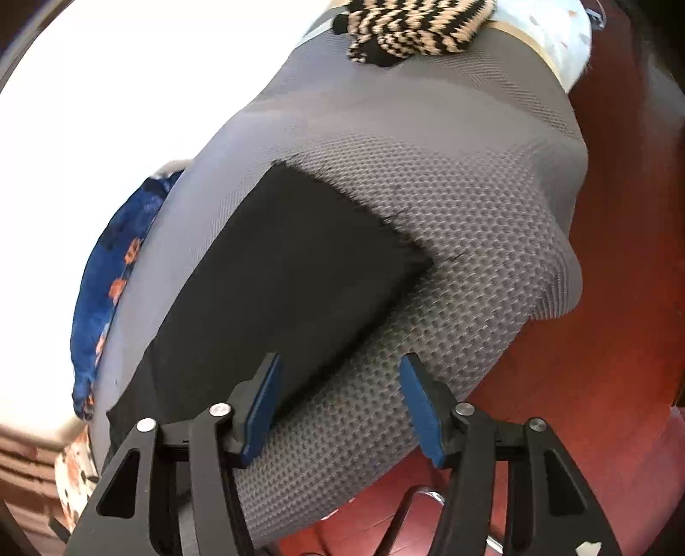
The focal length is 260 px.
**How far into the scene is the frayed hem seen at (355, 205), counting from the camera?**
approx. 17.0cm

**From pixel (326, 414), how far is the frayed hem seen at (355, 205)?**
approx. 13.1cm

**How far is pixel (344, 113) from where the picture was taken?**
approx. 25.3cm

**distance camera pixel (451, 87)**
approx. 21.7cm

